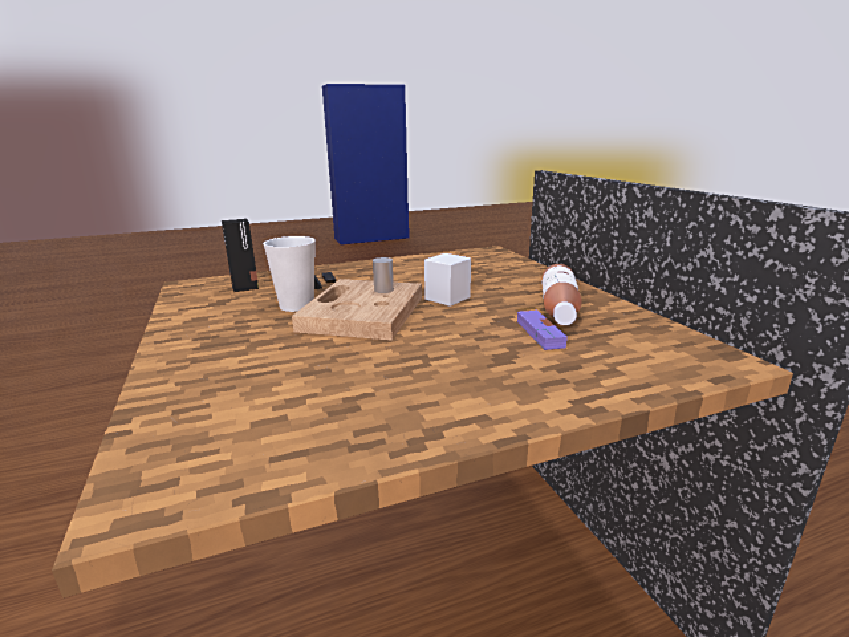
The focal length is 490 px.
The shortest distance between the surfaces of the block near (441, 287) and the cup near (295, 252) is 18 centimeters.
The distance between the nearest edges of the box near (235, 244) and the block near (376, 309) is 16 centimeters.
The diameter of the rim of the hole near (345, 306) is 4 centimeters.
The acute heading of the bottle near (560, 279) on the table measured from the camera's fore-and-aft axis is 11°.
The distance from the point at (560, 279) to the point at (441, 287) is 19 centimeters.
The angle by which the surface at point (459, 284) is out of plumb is 0°.
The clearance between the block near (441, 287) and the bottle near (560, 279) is 12 centimeters.
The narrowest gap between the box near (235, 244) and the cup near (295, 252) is 9 centimeters.
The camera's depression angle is 22°.
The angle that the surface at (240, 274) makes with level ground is 90°.
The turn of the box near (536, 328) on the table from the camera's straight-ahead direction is 10°.
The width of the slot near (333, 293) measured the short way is 3 centimeters.
